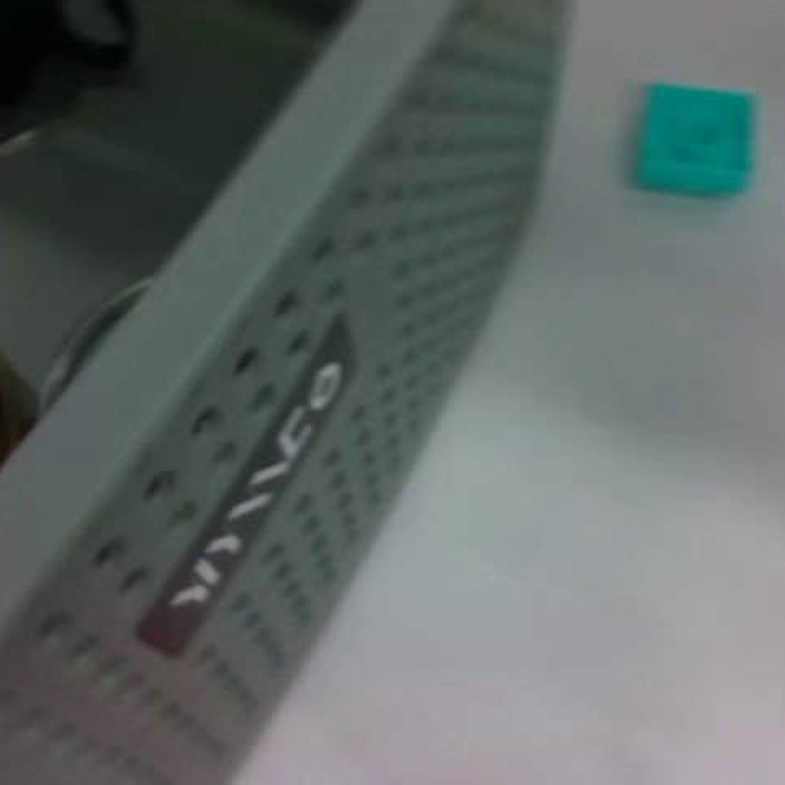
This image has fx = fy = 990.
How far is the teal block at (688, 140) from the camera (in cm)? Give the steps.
True size ≈ 3.2 cm
Endpoints: (642, 135), (752, 147)
Apparent size = √((752 - 642)² + (147 - 135)²) = 111 px
Depth = focal length · true size / apparent size = 990 · 3.2 / 111 = 28.5 cm
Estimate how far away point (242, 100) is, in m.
0.326
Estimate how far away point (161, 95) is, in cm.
32.9
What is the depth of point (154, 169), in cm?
31.6
